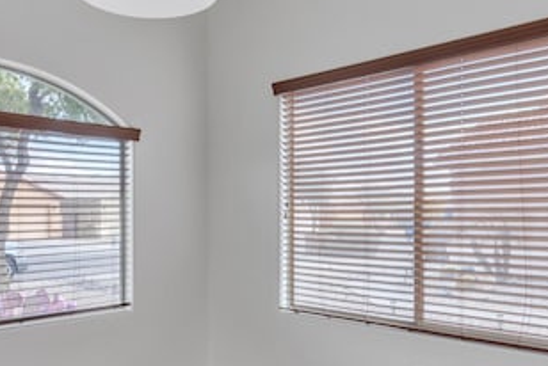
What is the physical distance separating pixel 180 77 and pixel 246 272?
60.0 inches

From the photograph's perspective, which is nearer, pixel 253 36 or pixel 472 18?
pixel 472 18

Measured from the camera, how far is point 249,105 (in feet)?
12.7

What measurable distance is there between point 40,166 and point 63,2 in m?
1.03

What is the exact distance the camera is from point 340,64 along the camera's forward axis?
134 inches

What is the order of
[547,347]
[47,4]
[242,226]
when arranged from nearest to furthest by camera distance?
[547,347] → [47,4] → [242,226]

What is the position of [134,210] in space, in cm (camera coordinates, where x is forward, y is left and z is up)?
(363, 98, -19)

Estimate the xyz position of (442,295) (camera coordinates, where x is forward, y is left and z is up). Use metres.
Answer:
(2.94, -0.88, -0.61)

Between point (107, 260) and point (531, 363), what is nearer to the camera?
point (531, 363)

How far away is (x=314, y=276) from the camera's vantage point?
352 cm

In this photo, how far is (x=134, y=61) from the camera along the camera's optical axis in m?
3.66

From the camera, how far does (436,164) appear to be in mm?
2983

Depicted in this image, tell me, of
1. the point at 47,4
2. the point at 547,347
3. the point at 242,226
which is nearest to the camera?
the point at 547,347

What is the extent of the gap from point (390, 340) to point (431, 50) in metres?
1.61

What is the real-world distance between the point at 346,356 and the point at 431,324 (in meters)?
0.59

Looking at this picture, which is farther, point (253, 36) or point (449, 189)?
point (253, 36)

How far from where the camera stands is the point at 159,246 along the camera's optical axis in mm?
3766

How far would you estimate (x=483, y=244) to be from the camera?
2.82 meters

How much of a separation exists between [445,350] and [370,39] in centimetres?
180

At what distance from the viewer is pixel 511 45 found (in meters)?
2.74

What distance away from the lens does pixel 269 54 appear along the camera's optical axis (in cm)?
377

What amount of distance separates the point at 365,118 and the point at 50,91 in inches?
76.9

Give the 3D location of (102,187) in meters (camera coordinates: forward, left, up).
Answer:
(3.53, 1.17, -0.03)
